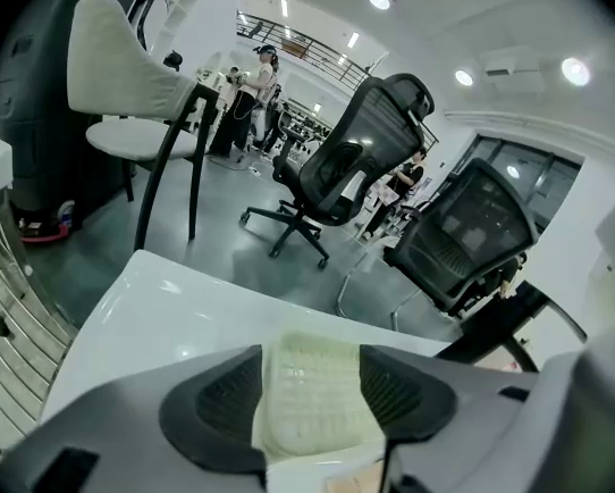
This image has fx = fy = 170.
Input: Let me know the depth of point [236, 247]. Give it in centimetres. No need to be exact. Format: JSON
Output: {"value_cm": 91}
Input: Could you estimate how far point [293, 317] is from the camera? Give it in centimetres. No need to be exact. Format: JSON
Output: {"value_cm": 14}
Input: Point [375, 300] — depth? Give it in centimetres. No need to be exact. Format: JSON
Output: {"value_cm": 120}
Input: How far back from the lens is point [445, 180]? Give it in centimetres. No need to be exact. Format: JSON
Output: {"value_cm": 420}
Input: Estimate the camera's range to point [207, 201]. Give it in centimetres. No need to be exact. Format: JSON
Output: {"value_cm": 110}
